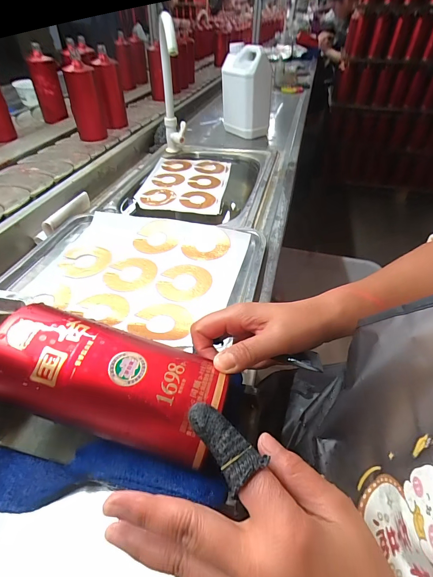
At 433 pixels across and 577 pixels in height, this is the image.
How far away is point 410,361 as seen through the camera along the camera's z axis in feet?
0.657

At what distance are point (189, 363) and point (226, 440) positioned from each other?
0.063 meters

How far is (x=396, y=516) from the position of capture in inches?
7.53

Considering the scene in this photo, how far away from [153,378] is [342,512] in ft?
0.461

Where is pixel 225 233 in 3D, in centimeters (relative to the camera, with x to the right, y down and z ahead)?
(1.7, -9.6, 54.4)

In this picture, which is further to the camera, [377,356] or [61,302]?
[61,302]

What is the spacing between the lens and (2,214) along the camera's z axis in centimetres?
59.7

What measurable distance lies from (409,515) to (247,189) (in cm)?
74.4

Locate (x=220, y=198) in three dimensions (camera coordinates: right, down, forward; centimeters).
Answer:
(0.9, -21.3, 73.0)

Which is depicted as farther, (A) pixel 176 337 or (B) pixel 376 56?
(B) pixel 376 56

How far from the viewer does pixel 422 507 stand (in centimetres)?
16.6

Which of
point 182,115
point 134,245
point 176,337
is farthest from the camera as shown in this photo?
point 182,115

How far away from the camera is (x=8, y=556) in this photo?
245mm

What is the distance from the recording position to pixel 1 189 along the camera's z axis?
69.2 centimetres

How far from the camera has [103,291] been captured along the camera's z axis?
468 millimetres

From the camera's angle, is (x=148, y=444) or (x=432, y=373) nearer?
(x=432, y=373)

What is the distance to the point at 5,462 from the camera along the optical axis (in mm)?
290

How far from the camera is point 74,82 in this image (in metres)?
0.850

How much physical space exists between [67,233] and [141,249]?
15.3 cm

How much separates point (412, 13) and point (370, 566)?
246.3cm

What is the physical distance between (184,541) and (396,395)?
15.5 cm

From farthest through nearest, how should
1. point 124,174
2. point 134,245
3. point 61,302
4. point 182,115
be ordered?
point 182,115 > point 124,174 > point 134,245 > point 61,302

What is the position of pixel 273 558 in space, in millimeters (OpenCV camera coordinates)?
(28, 132, 152)
